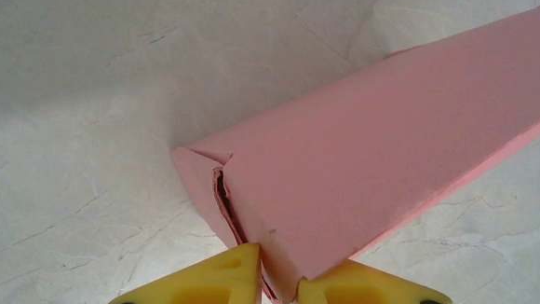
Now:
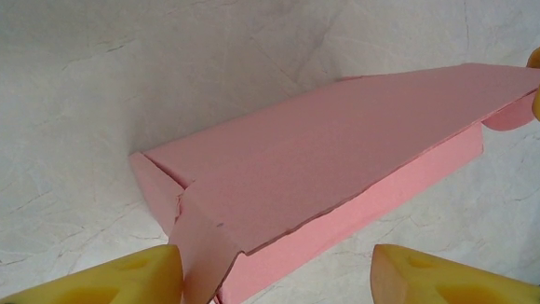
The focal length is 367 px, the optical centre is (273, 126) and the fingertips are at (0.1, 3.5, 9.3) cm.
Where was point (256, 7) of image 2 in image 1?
out of view
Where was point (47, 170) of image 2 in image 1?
[100, 171]
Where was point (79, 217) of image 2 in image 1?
[136, 218]
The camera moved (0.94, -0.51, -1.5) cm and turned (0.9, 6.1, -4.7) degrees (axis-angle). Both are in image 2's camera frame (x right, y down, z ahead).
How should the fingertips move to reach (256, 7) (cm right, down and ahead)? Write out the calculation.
In image 1: out of view, so can't triangulate
Depth by eye ~ 23.1 cm
Right of the camera = (x - centre x) * depth / focal length = (256 - 273) * 23.1 / 367 = -1.1 cm
Down from the camera = (y - centre y) * depth / focal length = (7 - 126) * 23.1 / 367 = -7.5 cm
Offset = (right, down, depth) - fingertips = (-1.1, -7.5, 23.1) - (0.1, 3.5, 9.3) = (-1.2, -11.0, 13.8) cm
Is that point where the fingertips would close? no
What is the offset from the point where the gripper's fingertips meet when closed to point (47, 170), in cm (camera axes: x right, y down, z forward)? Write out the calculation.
In image 1: (100, 171)
Lens distortion: small
With the camera's turn undone = (100, 171) rotated by (-0.9, -6.1, 4.7) degrees = (46, 163)
Parallax in y = 163 - 170 = -7 px, too small to triangulate
Depth by eye ~ 18.1 cm
Right of the camera ~ -11.3 cm
Down from the camera ~ 2.2 cm
Offset = (right, down, depth) - fingertips = (-11.3, 2.2, 18.1) - (0.1, 3.5, 9.3) = (-11.4, -1.3, 8.8) cm
Is that point where the fingertips would close? no
